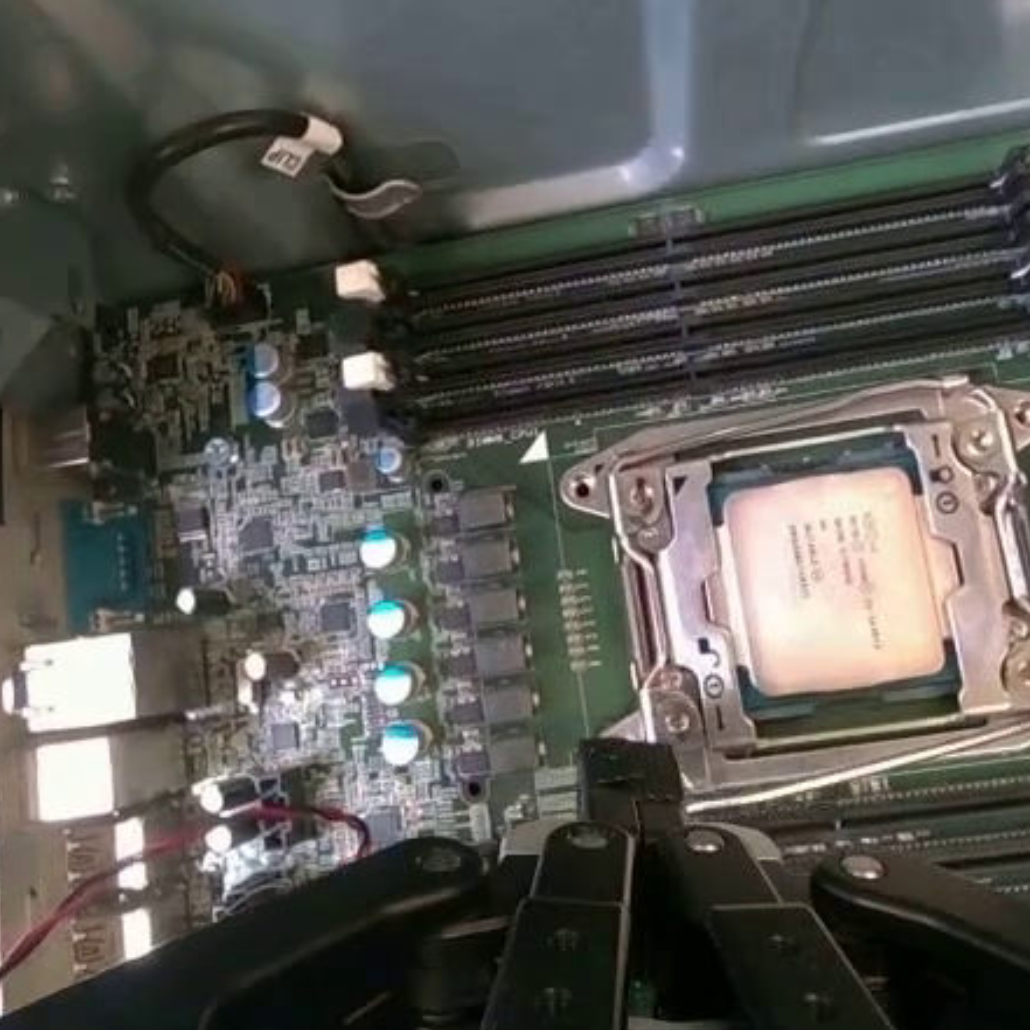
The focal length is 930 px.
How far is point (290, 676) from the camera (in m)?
0.203
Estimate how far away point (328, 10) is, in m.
0.142
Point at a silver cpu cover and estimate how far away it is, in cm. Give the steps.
Pixel: (825, 582)
Edge pixels: (801, 405), (873, 771)
Size in pixels = sqrt((873 - 801)**2 + (771 - 405)**2) = 373 px
Physical size ~ 7.6 cm
Depth = focal length * physical size / size in pixels = 930 * 7.6 / 373 = 18.9 cm
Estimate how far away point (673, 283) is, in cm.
20.2
